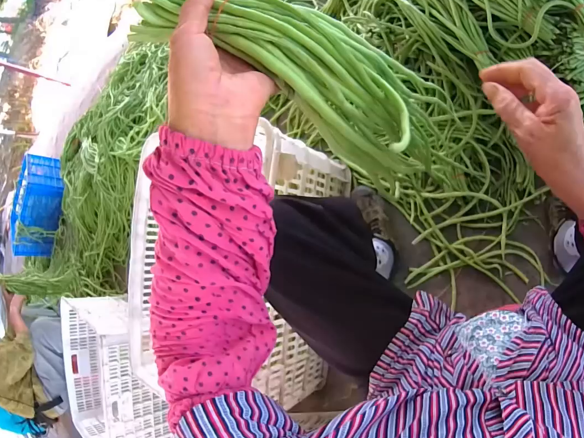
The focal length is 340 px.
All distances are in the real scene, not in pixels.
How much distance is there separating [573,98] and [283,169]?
45.3 centimetres

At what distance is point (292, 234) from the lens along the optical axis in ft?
1.30

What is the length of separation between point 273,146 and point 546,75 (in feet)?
1.39

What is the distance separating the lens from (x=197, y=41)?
19.5 cm

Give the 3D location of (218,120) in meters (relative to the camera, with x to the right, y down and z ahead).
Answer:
(-0.046, -0.060, 0.201)

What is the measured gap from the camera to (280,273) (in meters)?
0.40

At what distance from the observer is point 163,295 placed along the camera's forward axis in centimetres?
24.5

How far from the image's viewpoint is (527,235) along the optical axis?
604 mm

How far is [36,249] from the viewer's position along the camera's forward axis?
191.4 centimetres

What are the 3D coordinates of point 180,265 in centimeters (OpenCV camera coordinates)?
(-8.0, 3.2, 23.1)

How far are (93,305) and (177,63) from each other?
1.21 m

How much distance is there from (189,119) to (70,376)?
4.676ft

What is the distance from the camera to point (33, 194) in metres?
1.69

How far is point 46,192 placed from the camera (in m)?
1.74

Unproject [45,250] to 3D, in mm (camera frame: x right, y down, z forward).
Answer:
(-1760, 173, 1944)

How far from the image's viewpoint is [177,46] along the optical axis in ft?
0.63

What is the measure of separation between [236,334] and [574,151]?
1.020 ft
